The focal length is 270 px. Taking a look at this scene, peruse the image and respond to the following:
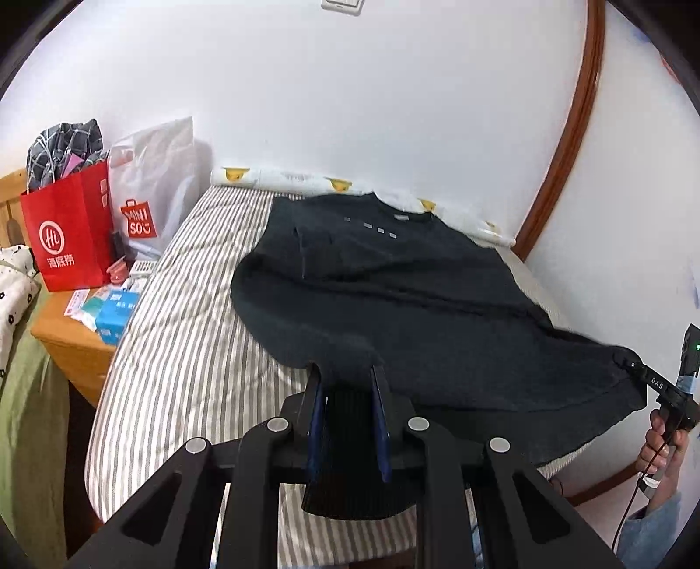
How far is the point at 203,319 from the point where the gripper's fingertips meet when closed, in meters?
0.211

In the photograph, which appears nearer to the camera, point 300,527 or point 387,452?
point 387,452

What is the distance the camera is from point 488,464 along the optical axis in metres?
0.061

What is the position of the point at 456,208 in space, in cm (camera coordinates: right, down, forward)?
(32.6, -28.3, 72.1)

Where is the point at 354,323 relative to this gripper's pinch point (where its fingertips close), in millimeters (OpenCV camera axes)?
(9, -13, 190)

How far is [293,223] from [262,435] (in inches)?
15.76

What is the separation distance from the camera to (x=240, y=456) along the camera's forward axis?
0.202 ft

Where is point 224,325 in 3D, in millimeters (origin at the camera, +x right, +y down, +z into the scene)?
(-133, 23, 274)

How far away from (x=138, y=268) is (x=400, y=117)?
27.86 inches

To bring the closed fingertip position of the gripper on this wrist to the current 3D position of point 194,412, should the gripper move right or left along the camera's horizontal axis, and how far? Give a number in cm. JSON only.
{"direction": "left", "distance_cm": 13.2}

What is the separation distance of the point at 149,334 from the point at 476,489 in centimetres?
30.4

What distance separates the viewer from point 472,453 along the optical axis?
0.070 meters

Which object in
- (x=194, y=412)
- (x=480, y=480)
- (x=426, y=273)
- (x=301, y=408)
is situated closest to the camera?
(x=480, y=480)

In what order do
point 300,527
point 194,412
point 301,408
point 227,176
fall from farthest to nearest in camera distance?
1. point 227,176
2. point 194,412
3. point 300,527
4. point 301,408

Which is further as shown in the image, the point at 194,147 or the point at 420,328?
the point at 194,147

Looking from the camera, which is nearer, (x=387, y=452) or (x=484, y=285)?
(x=387, y=452)

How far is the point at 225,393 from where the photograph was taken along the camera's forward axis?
219 millimetres

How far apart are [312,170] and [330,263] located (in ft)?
1.155

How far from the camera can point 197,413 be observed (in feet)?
0.639

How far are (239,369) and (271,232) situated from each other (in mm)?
235

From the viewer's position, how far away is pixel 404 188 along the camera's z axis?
2.170 ft

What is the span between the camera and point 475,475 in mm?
65

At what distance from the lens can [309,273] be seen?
1.140ft

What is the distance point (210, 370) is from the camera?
229 millimetres

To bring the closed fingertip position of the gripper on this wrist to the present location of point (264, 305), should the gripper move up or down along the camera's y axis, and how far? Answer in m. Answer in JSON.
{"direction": "up", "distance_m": 0.033}

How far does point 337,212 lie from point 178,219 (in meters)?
0.355

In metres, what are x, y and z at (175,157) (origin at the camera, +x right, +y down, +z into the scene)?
(-0.359, -0.308, 0.421)
